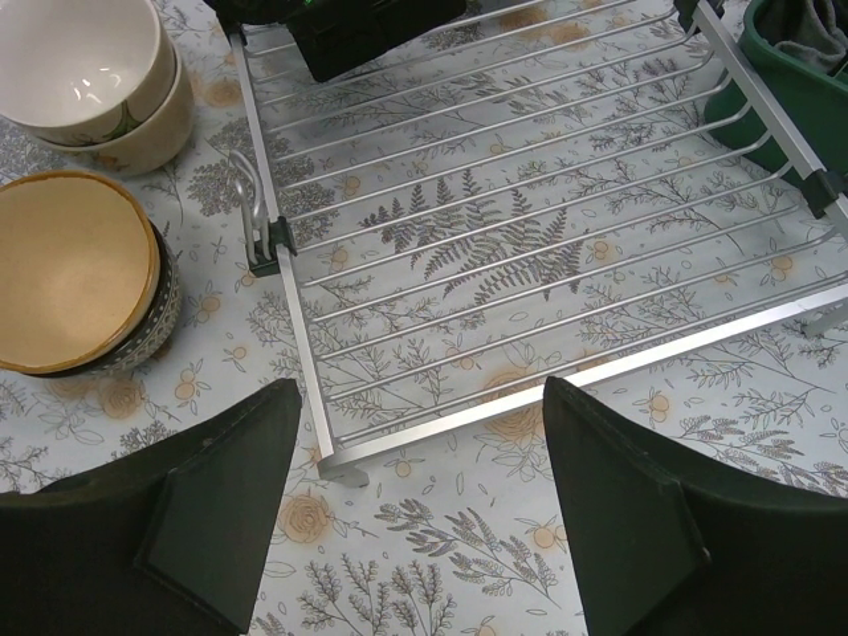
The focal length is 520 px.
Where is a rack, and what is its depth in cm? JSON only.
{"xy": [510, 198], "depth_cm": 36.8}
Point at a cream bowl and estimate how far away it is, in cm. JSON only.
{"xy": [89, 65], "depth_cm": 37.1}
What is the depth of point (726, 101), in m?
0.34
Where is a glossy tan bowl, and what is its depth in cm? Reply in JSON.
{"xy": [146, 149], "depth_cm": 35.0}
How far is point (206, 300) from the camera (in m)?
0.36
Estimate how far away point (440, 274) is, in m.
0.35
